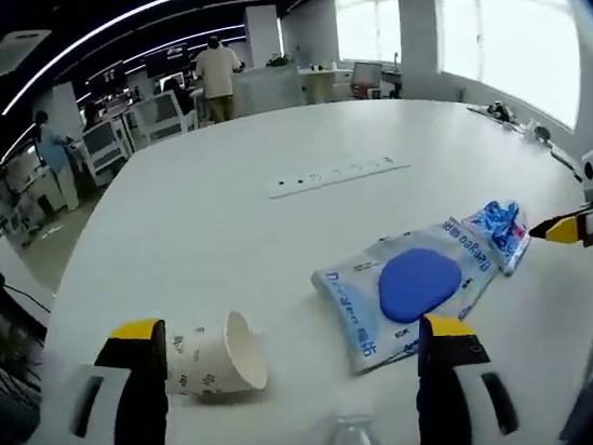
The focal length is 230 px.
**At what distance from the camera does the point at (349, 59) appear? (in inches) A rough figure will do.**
About 133 in

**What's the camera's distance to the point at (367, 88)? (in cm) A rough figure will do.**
About 238 cm

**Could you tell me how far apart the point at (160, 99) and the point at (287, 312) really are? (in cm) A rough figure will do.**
About 248 cm

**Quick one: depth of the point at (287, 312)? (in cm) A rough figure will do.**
About 21 cm

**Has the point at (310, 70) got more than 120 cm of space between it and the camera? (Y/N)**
Y

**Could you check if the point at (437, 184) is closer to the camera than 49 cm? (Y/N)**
Y

